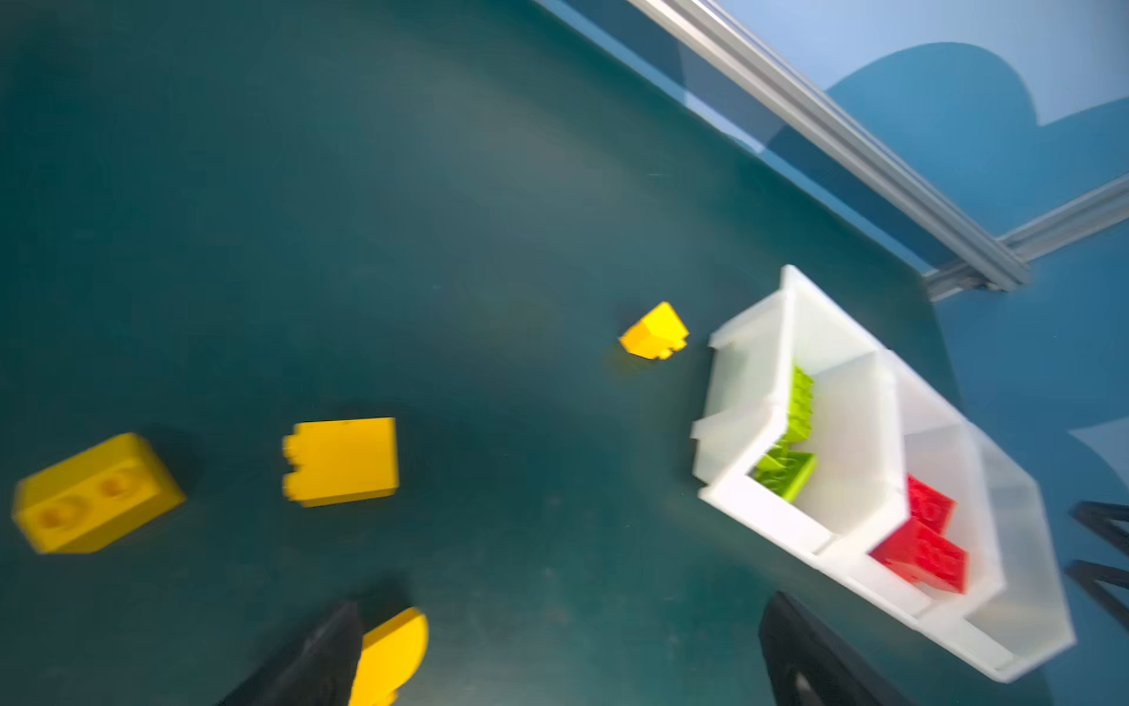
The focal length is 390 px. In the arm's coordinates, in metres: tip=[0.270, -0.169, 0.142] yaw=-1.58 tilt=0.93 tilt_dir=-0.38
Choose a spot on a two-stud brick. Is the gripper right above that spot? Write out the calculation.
Two-stud brick: pixel (97, 492)
Where the gripper would land: (438, 584)
Gap right in the image ≈ -0.129 m
Gap up in the image ≈ 0.034 m
Image right, in the arm's axes = (cos(yaw), sin(yaw)) = (cos(-1.58), sin(-1.58)) = (-0.009, -1.000)
Image up, in the arm's axes = (-sin(yaw), cos(yaw)) = (1.000, -0.009)
Move = gap right × image right + gap up × image up = -0.129 × (-0.009, -1.000) + 0.034 × (1.000, -0.009) = (0.035, 0.129) m
Target = tip + move = (0.270, -0.169) + (0.035, 0.129) = (0.305, -0.040) m
Length of the move = √(0.035² + 0.129²) = 0.134 m
Lined up (within 0.02 m)? 0.134 ≥ 0.02, so no
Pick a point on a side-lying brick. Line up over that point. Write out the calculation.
Side-lying brick: pixel (341, 460)
Where the gripper would land: (438, 584)
Gap right in the image ≈ -0.052 m
Gap up in the image ≈ 0.050 m
Image right, in the arm's axes = (cos(yaw), sin(yaw)) = (cos(-1.58), sin(-1.58)) = (-0.009, -1.000)
Image up, in the arm's axes = (-sin(yaw), cos(yaw)) = (1.000, -0.009)
Move = gap right × image right + gap up × image up = -0.052 × (-0.009, -1.000) + 0.050 × (1.000, -0.009) = (0.050, 0.052) m
Target = tip + move = (0.270, -0.169) + (0.050, 0.052) = (0.320, -0.117) m
Length of the move = √(0.050² + 0.052²) = 0.072 m
Lined up already (within 0.02 m)? 0.072 ≥ 0.02, so no
